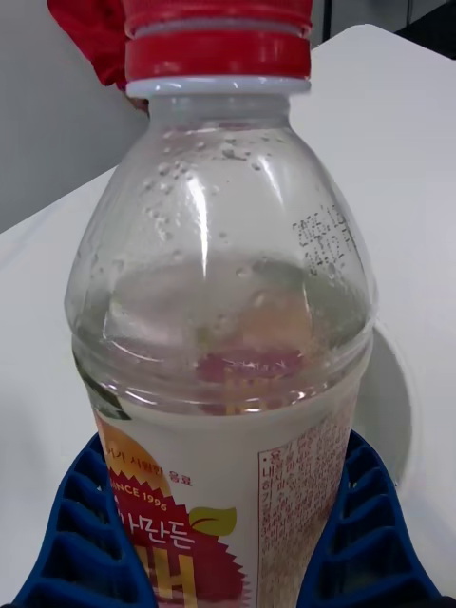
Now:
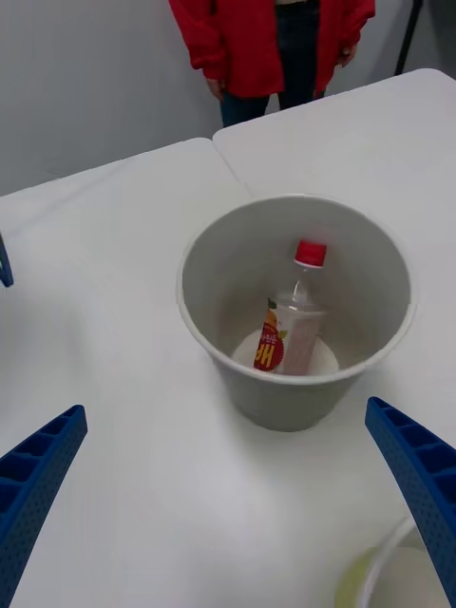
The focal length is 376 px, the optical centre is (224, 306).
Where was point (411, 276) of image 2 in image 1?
[402, 375]
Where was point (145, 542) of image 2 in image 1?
out of view
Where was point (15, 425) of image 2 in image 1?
out of view
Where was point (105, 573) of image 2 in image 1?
out of view
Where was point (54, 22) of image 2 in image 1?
out of view
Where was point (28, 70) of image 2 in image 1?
out of view
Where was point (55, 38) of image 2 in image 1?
out of view
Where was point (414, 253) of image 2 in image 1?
[388, 260]
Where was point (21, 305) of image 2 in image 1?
out of view
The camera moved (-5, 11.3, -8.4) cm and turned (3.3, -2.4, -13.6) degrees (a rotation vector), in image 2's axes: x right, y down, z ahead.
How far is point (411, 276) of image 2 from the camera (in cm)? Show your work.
Match in image 1: (402, 375)
Lens distortion: small
Without the rotation = (402, 375) rotated by (-3.3, 2.4, 13.6) degrees = (400, 443)
Parallax in y = 443 - 276 = 167 px
Pixels from centre = 443 - 306 = 137 px
Depth = (focal length * move down - pixels from centre * move ahead) / parallax = (376 * 11.3 - 137 * (-8.4)) / 167 = (4248.8 - (-1150.8)) / 167 = 5399.6 / 167 = 32.3 cm
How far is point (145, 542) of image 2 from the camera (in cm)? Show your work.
Match in image 1: out of view, so can't triangulate
Depth by eye: about 41.6 cm
